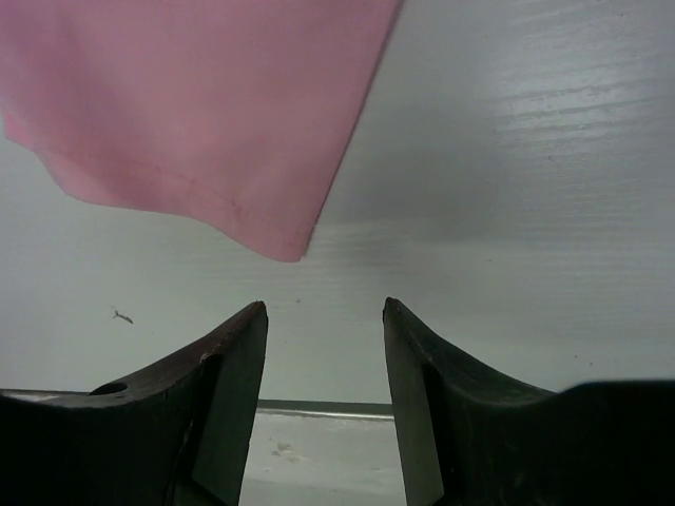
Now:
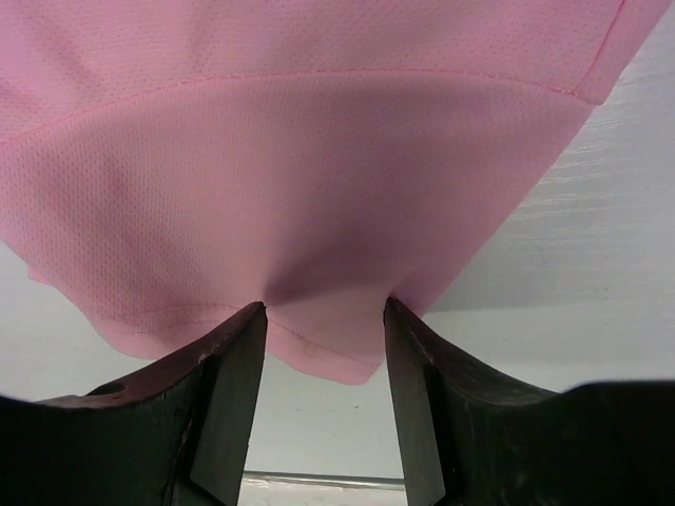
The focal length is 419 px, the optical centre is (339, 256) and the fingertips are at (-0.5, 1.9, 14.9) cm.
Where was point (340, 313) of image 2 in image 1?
[267, 181]
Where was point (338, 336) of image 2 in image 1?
[263, 203]
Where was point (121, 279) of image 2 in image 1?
[71, 122]
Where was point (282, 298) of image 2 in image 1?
[213, 162]
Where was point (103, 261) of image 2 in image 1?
[55, 102]
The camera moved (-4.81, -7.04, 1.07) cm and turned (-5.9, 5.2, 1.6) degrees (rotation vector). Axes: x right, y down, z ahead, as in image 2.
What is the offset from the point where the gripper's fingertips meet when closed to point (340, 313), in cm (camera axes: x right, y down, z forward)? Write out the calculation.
Same point in image 1: (267, 181)
Lens distortion: small
With the camera's turn undone = (267, 181) rotated by (5.9, -5.2, -1.6) degrees = (222, 136)
Parallax in y = 136 - 313 = -177 px
Pixels from centre = 136 - 256 = -120 px
Depth = (focal length * move down - pixels from centre * move ahead) / parallax = (419 * (-7.04) - (-120) * 1.07) / (-177) = (-2949.76 - (-128.4)) / (-177) = -2821.36 / (-177) = 15.9 cm
Right of the camera = (x - centre x) * depth / focal length = (340 - 339) * 15.9 / 419 = 0.0 cm
Down from the camera = (y - centre y) * depth / focal length = (313 - 256) * 15.9 / 419 = 2.2 cm
Offset = (right, down, depth) - fingertips = (0.0, 2.2, 15.9) - (-0.5, 1.9, 14.9) = (0.5, 0.3, 1.0) cm
Between the fingers? yes
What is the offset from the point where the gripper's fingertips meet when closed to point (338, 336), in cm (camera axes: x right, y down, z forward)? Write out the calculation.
Same point in image 1: (263, 203)
Lens distortion: small
With the camera's turn undone = (263, 203) rotated by (5.9, -5.2, -1.6) degrees = (219, 160)
Parallax in y = 160 - 336 = -176 px
Pixels from centre = 160 - 256 = -96 px
Depth = (focal length * move down - pixels from centre * move ahead) / parallax = (419 * (-7.04) - (-96) * 1.07) / (-176) = (-2949.76 - (-102.72)) / (-176) = -2847.04 / (-176) = 16.2 cm
Right of the camera = (x - centre x) * depth / focal length = (338 - 339) * 16.2 / 419 = 0.0 cm
Down from the camera = (y - centre y) * depth / focal length = (336 - 256) * 16.2 / 419 = 3.1 cm
Offset = (right, down, depth) - fingertips = (0.0, 3.1, 16.2) - (-0.5, 1.9, 14.9) = (0.5, 1.2, 1.3) cm
Between the fingers? maybe
